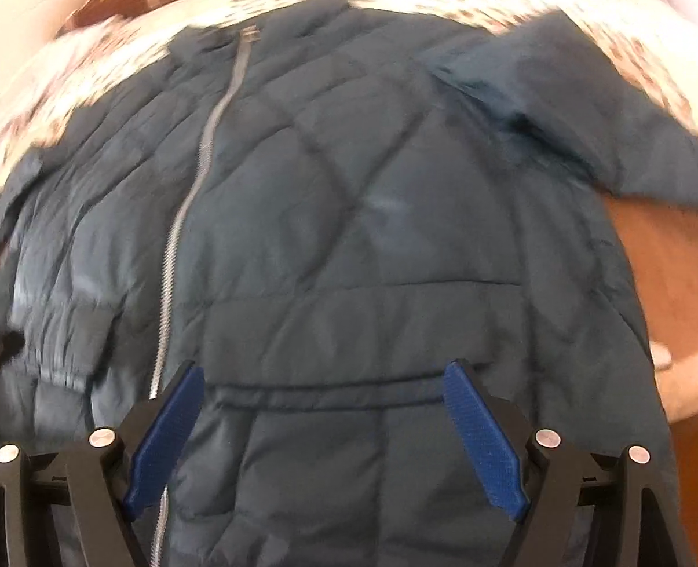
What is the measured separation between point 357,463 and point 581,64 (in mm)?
302

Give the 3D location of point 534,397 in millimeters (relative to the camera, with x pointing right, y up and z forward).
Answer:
(85, -51, 141)

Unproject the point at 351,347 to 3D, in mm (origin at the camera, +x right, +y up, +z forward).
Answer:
(1, -29, 163)

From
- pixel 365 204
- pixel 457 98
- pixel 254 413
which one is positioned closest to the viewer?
pixel 254 413

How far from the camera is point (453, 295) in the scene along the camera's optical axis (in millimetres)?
166

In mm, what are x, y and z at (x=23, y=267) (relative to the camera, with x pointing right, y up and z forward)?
(-285, 12, 218)

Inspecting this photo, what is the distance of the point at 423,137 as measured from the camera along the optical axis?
0.693ft

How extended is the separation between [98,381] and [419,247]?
0.196m

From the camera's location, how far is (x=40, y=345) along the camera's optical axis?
0.593 ft

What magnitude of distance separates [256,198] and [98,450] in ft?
0.556

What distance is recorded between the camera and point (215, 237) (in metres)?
0.196

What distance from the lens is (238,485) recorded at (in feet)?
0.485

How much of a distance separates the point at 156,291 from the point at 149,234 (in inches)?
1.66

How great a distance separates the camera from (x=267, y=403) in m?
0.159

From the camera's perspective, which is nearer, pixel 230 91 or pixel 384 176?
pixel 384 176

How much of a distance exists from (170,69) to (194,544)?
1.491ft

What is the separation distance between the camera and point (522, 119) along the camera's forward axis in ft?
0.656

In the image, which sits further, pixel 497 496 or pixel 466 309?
pixel 466 309

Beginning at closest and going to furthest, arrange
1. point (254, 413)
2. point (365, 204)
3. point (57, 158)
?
point (254, 413)
point (365, 204)
point (57, 158)

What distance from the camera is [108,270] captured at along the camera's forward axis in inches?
7.69

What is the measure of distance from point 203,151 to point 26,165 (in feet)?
0.901

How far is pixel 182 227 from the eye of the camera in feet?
0.677

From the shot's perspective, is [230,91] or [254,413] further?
[230,91]
